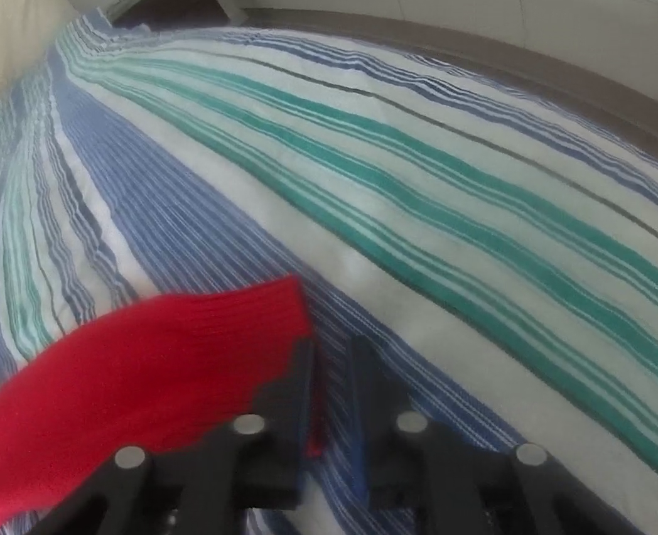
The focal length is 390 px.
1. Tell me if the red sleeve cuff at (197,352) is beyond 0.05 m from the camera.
Yep.
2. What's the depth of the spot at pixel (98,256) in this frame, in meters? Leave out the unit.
0.20
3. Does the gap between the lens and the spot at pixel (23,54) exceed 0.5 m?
Yep.
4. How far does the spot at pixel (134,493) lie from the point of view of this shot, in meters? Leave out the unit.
0.05
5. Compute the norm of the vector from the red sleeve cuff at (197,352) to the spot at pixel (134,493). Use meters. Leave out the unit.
0.08
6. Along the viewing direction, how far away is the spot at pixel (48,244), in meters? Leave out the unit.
0.24
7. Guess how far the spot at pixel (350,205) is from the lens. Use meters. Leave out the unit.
0.14
